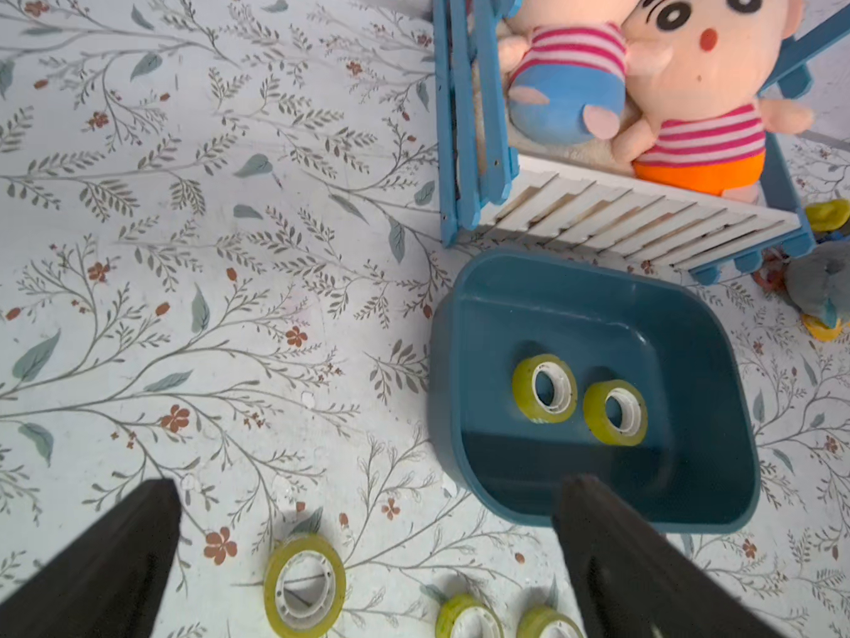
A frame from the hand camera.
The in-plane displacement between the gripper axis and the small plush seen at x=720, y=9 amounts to 9.7 inches right and 4.0 inches up.
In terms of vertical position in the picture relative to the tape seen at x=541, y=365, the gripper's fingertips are further down.
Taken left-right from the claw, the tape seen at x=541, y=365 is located 5.1 inches right.
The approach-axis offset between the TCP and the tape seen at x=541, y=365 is 8.0 inches.
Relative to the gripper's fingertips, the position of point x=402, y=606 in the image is lower.
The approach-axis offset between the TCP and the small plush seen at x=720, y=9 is 11.3 inches.
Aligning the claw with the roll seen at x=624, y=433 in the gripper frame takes 7.8 inches right and 7.2 inches down.
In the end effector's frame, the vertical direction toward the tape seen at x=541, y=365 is down.
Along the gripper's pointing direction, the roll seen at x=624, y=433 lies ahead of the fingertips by 7.2 inches.
